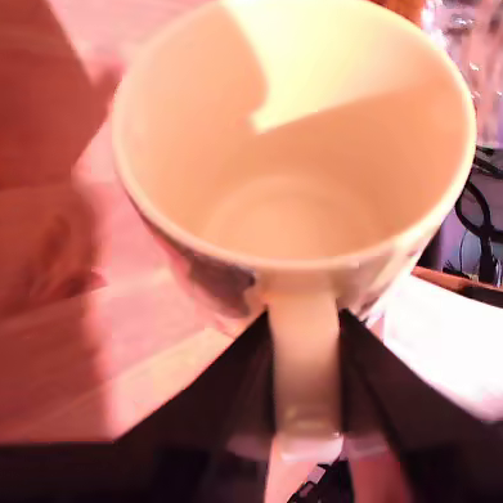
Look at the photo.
From the camera's point of view, which is nearer: the handle or the mug?
the handle
Longest visible extent of the handle?
3.4 cm
need width of the handle
1.3 cm
